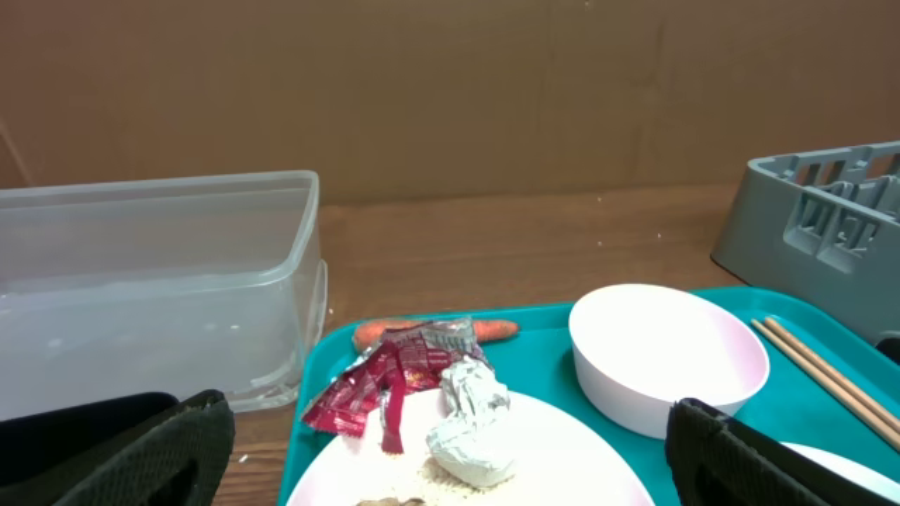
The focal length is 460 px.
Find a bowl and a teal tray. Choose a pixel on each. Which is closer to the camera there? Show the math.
Bowl: at (664, 349), depth: about 33.6 cm
Teal tray: at (792, 412), depth: about 29.5 cm
Comparison: 29.5 < 33.6
Closer to the camera: teal tray
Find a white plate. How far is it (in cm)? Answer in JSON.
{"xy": [573, 465], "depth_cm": 25.6}
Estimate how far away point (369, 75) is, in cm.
53.5
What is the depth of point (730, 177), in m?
0.652
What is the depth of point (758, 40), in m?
0.563
